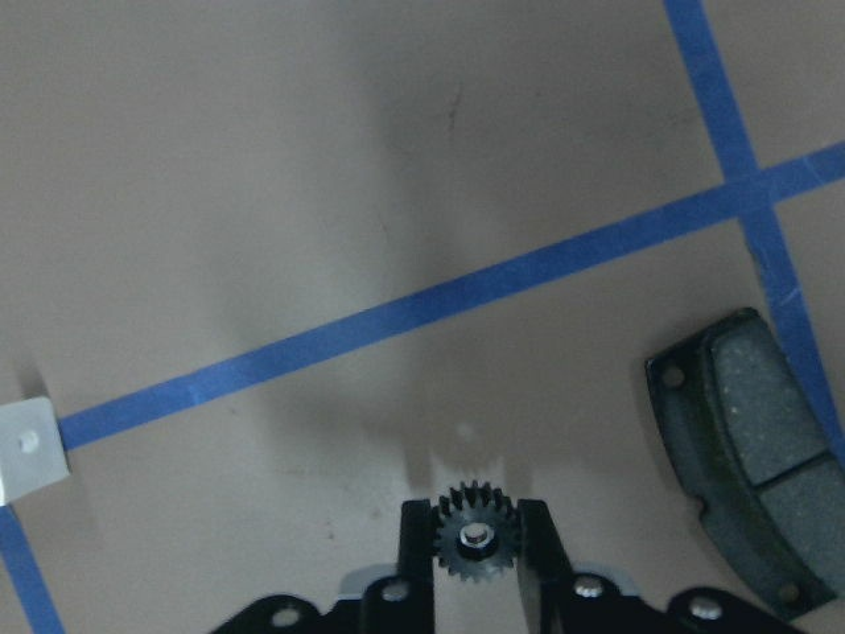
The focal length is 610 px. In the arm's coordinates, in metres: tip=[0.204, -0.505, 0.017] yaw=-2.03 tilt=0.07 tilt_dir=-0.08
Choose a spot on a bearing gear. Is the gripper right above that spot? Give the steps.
Bearing gear: pixel (477, 535)
Going straight down, the gripper lands at: (473, 539)
Error right in the image ≈ 0.000 m
Error up in the image ≈ 0.004 m
Image right, in the arm's axes = (cos(yaw), sin(yaw)) = (cos(-2.03), sin(-2.03)) = (-0.443, -0.896)
Image up, in the arm's axes = (-sin(yaw), cos(yaw)) = (0.896, -0.443)
Move = error right × image right + error up × image up = 0.000 × (-0.443, -0.896) + 0.004 × (0.896, -0.443) = (0.004, -0.002) m
New position = tip + move = (0.204, -0.505) + (0.004, -0.002) = (0.208, -0.507) m
Length of the move = √(0.004² + (-0.002)²) = 0.004 m
Lined up (within 0.02 m)? 0.004 < 0.02, so yes
